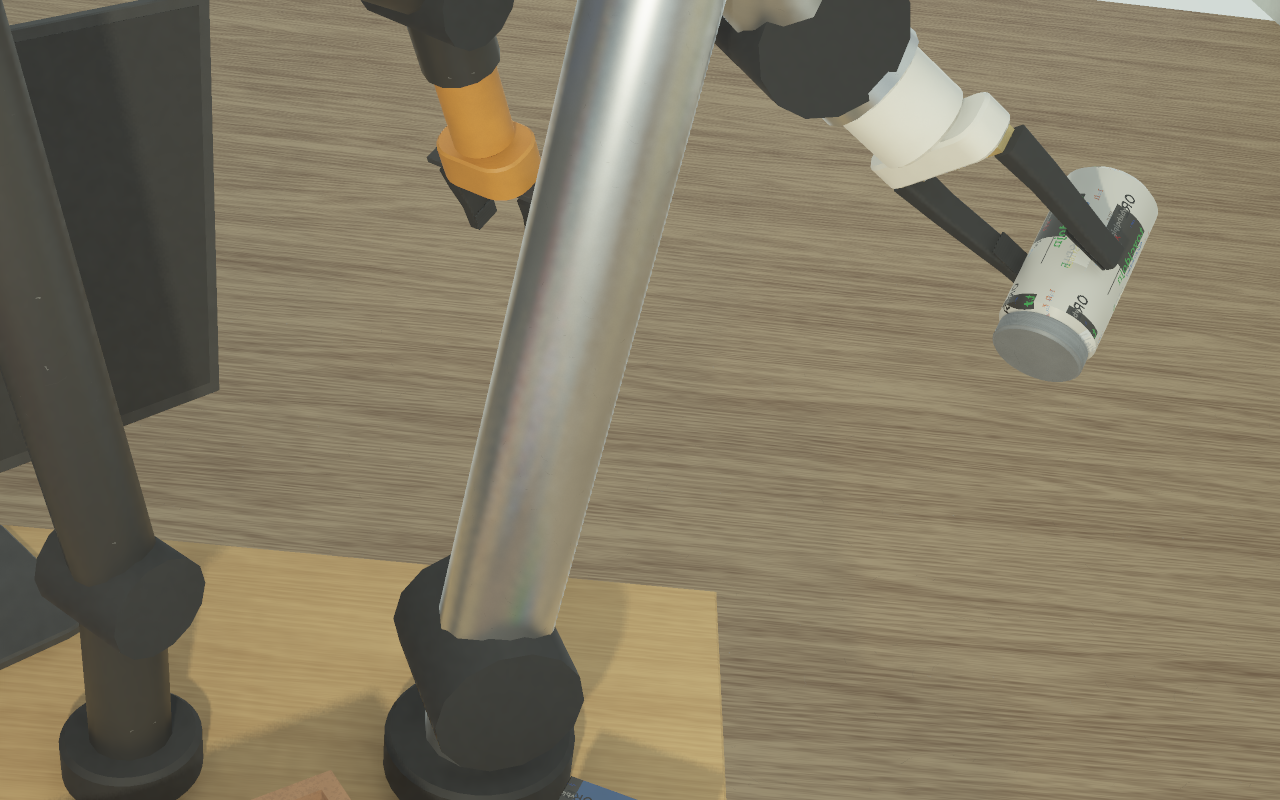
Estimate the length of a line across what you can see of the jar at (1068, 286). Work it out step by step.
Actual size ≈ 15.4 cm
Edge pixels: (1026, 374), (1124, 172)
Apparent size = √((1124 − 1026)² + (374 − 172)²) = 225 px
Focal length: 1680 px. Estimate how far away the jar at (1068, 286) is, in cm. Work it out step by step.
Depth = focal length × actual size / apparent size = 1680 × 15.4 / 225 = 115.0 cm
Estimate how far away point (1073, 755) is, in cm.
236.3
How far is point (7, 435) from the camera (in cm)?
124.4
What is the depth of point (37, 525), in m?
2.520
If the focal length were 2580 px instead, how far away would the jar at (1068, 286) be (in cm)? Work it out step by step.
Depth = focal length × actual size / apparent size = 2580 × 15.4 / 225 = 176.6 cm
